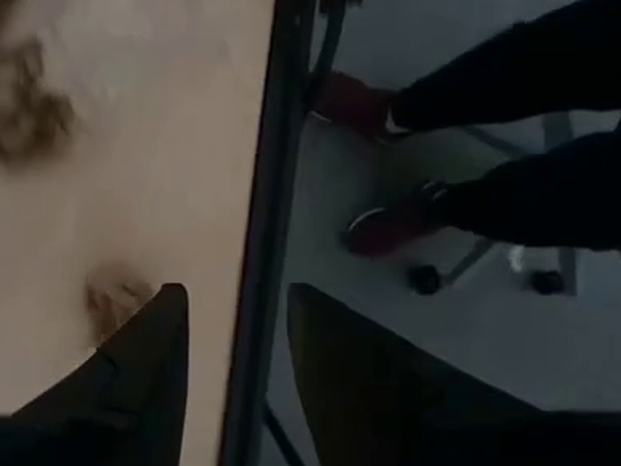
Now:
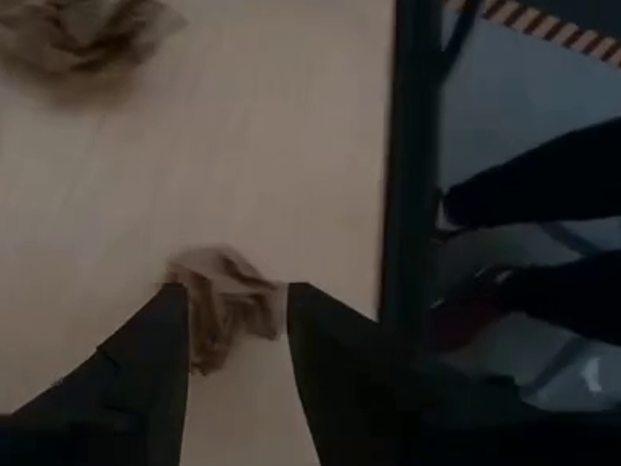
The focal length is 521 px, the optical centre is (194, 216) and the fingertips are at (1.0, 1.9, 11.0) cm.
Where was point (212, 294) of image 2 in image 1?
[112, 306]
